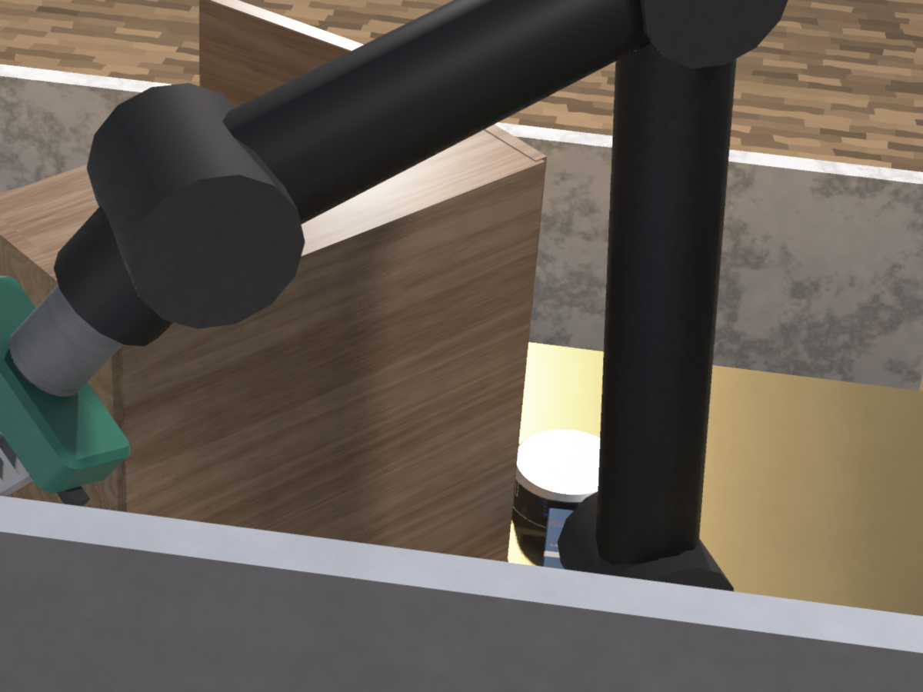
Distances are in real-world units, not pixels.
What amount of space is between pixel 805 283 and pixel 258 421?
28.87 inches

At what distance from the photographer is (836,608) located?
807 mm

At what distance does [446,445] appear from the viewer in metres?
1.47

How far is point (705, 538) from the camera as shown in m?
1.62

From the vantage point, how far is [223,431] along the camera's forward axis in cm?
131.5

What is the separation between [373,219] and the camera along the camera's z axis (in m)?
1.33

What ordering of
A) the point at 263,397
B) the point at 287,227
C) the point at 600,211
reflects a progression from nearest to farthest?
the point at 287,227 → the point at 263,397 → the point at 600,211

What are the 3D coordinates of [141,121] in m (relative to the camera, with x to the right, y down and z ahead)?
(-0.152, -0.107, 1.061)

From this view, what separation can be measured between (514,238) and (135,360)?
0.29 meters

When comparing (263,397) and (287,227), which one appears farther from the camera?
(263,397)

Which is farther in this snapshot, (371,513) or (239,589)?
(371,513)

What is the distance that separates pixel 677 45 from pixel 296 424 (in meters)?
0.36

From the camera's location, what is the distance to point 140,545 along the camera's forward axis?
811 mm

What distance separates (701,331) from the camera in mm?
1279

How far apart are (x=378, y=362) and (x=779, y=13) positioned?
0.36 metres

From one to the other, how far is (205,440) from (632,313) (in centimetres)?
26.1

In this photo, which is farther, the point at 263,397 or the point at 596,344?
the point at 596,344

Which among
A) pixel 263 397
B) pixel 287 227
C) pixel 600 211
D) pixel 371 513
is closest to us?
pixel 287 227

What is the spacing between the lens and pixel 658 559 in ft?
4.49

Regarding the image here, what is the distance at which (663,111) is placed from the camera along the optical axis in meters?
1.19

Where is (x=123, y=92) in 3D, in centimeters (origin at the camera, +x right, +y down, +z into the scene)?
(-28.8, -21.6, 190.6)

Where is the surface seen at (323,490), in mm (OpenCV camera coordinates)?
(-87, 91, 1404)

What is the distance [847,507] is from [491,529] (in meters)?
0.29
